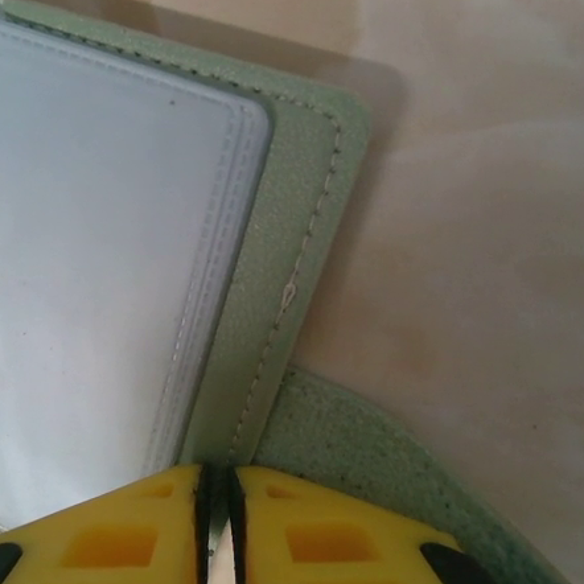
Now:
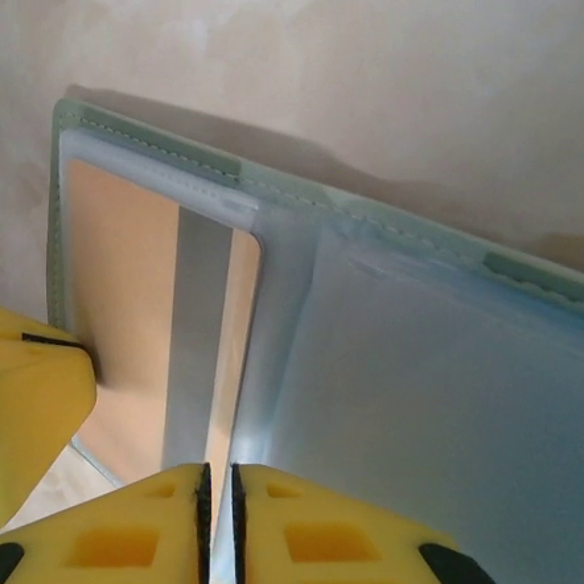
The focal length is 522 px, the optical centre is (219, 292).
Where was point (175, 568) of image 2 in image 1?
on the gripper
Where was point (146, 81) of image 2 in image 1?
out of view
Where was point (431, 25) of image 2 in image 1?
out of view
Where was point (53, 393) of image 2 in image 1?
out of view
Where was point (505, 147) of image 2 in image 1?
out of view
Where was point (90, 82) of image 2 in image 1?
out of view
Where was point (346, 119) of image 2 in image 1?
out of view
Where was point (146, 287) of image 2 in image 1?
out of view
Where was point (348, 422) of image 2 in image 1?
out of view
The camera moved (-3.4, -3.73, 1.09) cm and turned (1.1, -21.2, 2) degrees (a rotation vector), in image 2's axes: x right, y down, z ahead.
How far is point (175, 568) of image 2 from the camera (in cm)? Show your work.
Match in image 1: it moves with the camera, so can't triangulate
Depth by eye ≈ 5.9 cm
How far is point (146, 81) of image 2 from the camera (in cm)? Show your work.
Match in image 1: out of view, so can't triangulate
Depth by eye ≈ 11.0 cm
